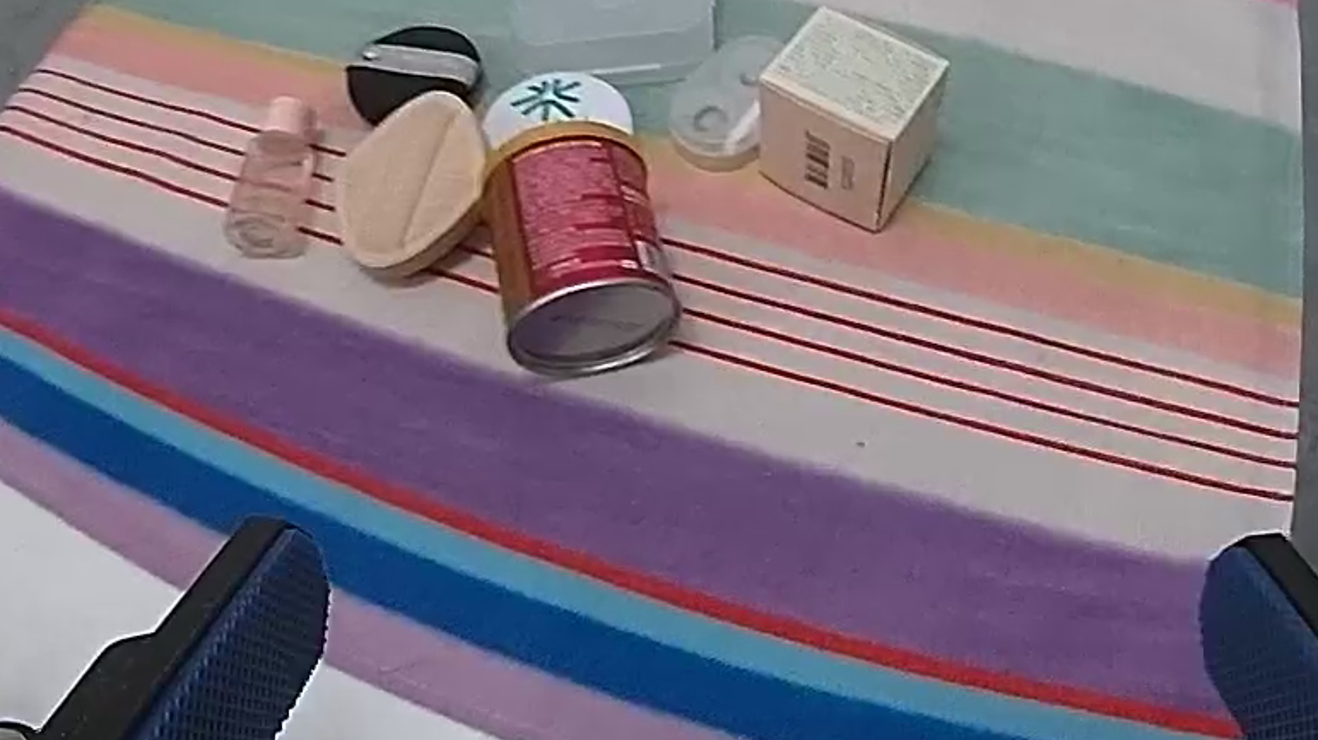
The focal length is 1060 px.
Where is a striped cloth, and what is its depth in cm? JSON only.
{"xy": [860, 569], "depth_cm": 30.5}
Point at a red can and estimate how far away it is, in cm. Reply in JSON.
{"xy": [585, 284], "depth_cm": 30.0}
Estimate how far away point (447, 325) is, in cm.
35.0
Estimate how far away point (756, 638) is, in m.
0.29
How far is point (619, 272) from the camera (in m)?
0.30
